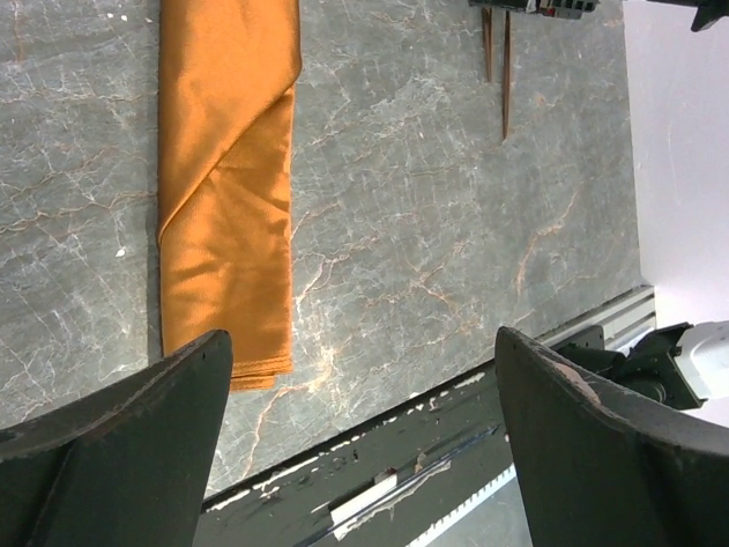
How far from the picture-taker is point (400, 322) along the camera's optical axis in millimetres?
424

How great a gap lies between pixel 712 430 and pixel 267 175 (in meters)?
0.28

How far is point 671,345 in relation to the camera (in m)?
0.48

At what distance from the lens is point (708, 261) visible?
0.73 meters

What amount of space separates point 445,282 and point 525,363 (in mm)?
344

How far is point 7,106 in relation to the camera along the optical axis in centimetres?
24.5

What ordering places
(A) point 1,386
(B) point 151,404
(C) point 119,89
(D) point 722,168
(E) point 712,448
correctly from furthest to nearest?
(D) point 722,168
(C) point 119,89
(A) point 1,386
(B) point 151,404
(E) point 712,448

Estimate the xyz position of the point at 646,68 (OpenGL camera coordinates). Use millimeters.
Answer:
(420, 305, -737)

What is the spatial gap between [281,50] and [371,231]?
0.494 feet

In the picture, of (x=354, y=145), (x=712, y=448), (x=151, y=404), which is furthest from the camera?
(x=354, y=145)

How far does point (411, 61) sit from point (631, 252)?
1.627ft

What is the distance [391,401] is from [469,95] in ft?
0.98

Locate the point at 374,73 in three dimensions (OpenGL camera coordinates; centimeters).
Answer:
(0.8, 16.1, -40.2)

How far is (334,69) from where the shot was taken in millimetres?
376

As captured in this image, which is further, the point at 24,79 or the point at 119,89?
the point at 119,89

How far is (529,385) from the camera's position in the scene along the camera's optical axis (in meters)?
0.12

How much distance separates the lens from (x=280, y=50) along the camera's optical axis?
0.31 m

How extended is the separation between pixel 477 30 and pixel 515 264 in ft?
0.79

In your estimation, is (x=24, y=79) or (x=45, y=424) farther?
(x=24, y=79)

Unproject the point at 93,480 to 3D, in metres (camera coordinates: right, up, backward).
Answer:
(-0.040, -0.030, -0.073)

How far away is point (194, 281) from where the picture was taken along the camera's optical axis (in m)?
0.29

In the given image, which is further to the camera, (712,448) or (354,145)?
(354,145)

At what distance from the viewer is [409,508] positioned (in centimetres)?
42.7
